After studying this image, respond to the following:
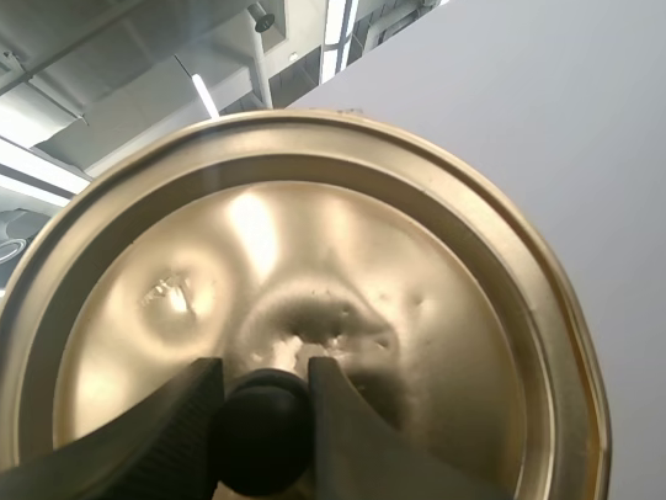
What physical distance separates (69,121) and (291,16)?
49.6 centimetres

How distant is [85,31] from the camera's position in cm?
62.4

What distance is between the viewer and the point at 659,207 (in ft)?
1.496

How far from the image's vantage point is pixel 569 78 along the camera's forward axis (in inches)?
17.81

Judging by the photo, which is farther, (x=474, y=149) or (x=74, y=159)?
(x=74, y=159)

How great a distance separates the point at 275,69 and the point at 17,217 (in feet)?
2.277

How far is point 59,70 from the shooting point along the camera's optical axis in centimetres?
65.6

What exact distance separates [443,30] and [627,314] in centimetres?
31.6

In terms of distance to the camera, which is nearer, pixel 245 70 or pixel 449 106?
pixel 449 106

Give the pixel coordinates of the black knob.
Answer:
(262, 437)

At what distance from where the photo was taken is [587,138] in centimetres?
45.1

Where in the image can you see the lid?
[408,285]

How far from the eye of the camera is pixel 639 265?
455mm

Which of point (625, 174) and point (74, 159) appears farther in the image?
point (74, 159)

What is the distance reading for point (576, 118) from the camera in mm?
451

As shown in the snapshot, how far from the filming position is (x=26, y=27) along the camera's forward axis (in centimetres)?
57.7

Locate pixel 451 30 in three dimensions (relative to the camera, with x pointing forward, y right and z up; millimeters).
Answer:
(445, 108, 202)

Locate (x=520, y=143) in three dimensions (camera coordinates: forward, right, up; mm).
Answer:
(446, 172, 98)

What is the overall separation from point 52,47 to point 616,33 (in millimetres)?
660
